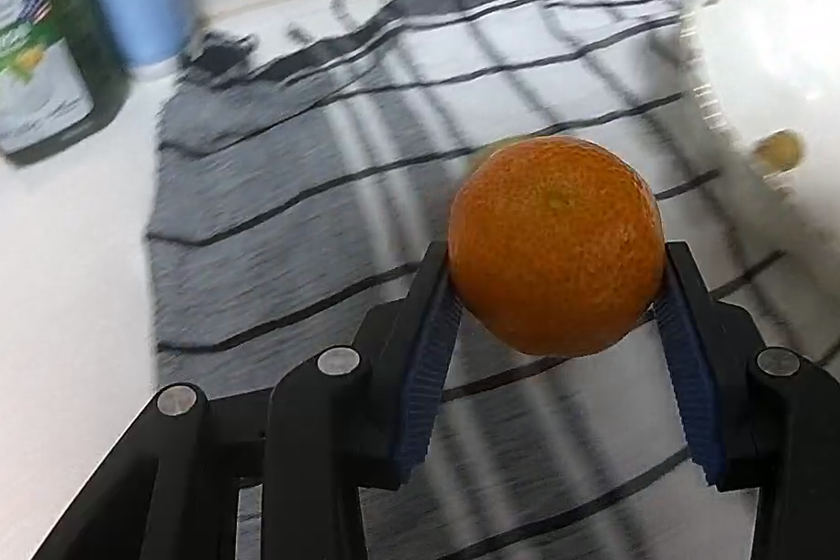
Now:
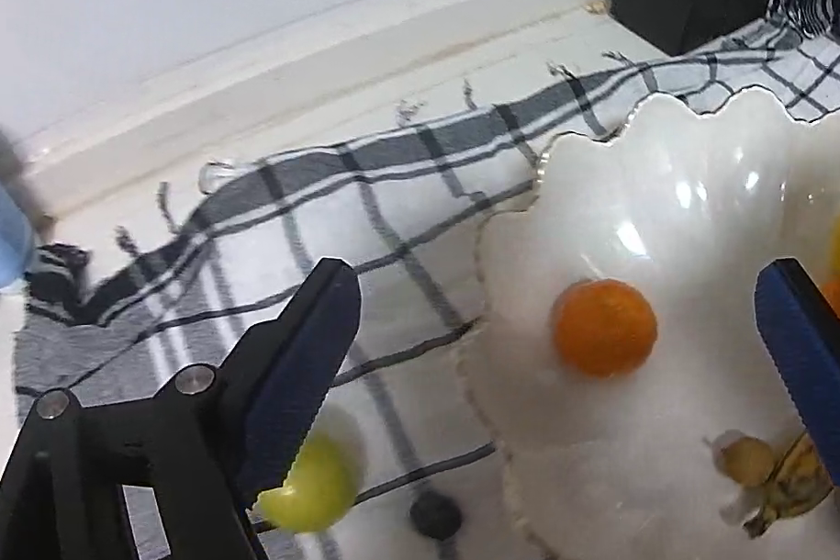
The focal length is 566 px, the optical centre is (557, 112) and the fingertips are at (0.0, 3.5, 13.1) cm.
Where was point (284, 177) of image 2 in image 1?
out of view
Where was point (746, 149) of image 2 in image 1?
out of view
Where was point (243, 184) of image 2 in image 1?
out of view
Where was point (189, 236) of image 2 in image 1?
[381, 23]
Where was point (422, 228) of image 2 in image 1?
[597, 38]
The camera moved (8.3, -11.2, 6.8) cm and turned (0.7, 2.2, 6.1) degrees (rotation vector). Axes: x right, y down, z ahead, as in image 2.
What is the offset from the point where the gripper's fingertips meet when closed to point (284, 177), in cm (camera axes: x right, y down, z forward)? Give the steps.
Match in image 1: out of view, so can't triangulate
Estimated depth ~ 32.3 cm
Right of the camera ~ -17.0 cm
Down from the camera ~ 4.0 cm
Offset = (right, down, depth) - fingertips = (-17.0, 4.0, 32.3) - (0.0, 3.5, 13.1) = (-17.0, 0.5, 19.2) cm
Between the fingers? no
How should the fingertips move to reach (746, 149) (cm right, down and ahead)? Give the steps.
Match in image 1: out of view, so can't triangulate
Estimated depth ~ 31.0 cm
Right of the camera ~ 10.8 cm
Down from the camera ~ 2.1 cm
Offset = (right, down, depth) - fingertips = (10.8, 2.1, 31.0) - (0.0, 3.5, 13.1) = (10.8, -1.4, 17.9) cm
Between the fingers? no
